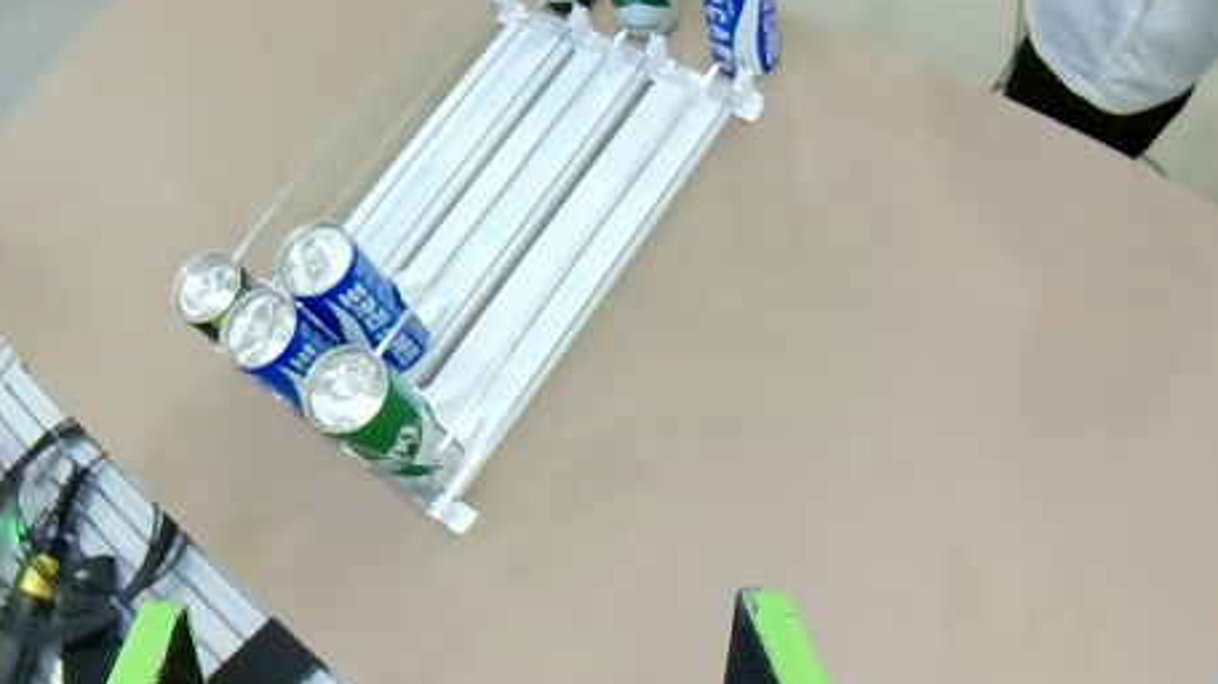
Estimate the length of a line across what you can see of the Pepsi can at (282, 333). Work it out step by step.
Real span ≈ 4.7 cm
Edges: (253, 374), (300, 309)
Span in pixels = √((300 - 253)² + (374 - 309)²) = 80 px
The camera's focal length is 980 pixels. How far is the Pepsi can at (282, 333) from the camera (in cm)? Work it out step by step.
Depth = focal length · real span / span in pixels = 980 · 4.7 / 80 = 57.6 cm
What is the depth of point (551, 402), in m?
0.65
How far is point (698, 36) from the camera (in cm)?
73.8
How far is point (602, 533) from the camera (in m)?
0.60
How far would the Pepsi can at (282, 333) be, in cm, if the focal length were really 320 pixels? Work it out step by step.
Depth = focal length · real span / span in pixels = 320 · 4.7 / 80 = 18.8 cm
